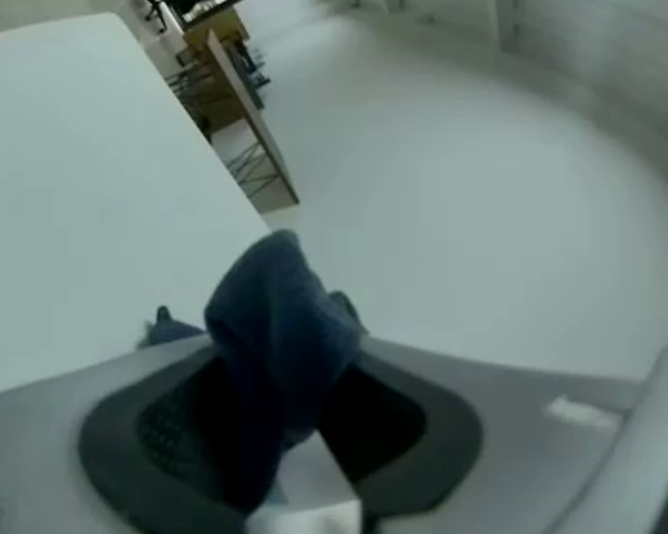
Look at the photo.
Give me the range from the camera to pixel <507, 59>. Measure in m. Around 1.75 m.
Distance of pixel <90, 78> from the lens in m? Roughly 0.12 m from the viewpoint.
I'm wondering how far pixel <494, 204> is from pixel <429, 305>. Measure in m. Close to 0.57 m.
Please tell me the depth of pixel <458, 238> as seen from the camera. Measure in m. Close to 1.26 m.
Tell me whether pixel <139, 31> is closer to the camera than pixel <333, 59>. yes
Does pixel <494, 204> lie beyond 0.9 m of the camera? yes
